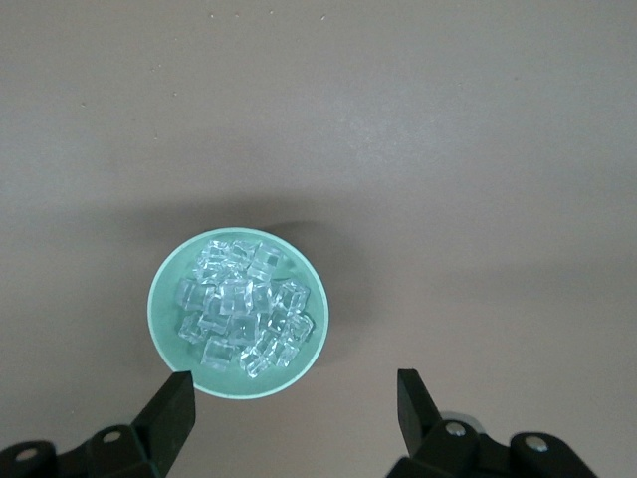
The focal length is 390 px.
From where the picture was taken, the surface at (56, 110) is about 30.5cm away.
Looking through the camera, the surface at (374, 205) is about 32.4cm away.
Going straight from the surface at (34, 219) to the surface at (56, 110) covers 9.3cm.
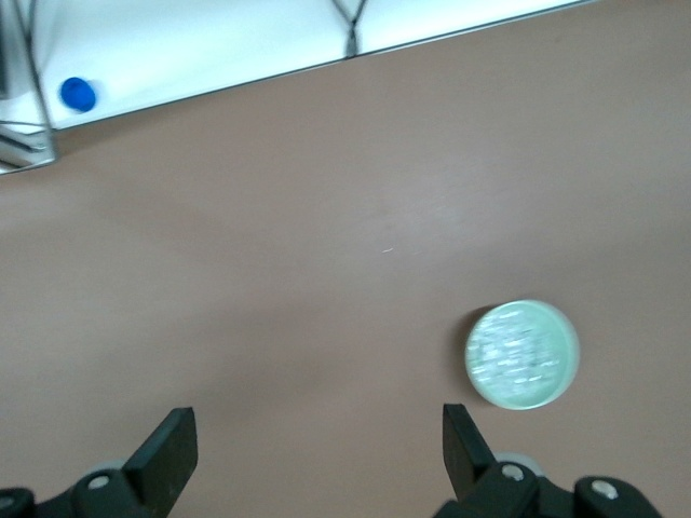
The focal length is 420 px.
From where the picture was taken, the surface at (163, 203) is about 55.3cm away.
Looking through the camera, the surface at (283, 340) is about 55.7cm away.
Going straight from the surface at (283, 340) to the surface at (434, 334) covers 20.3cm.
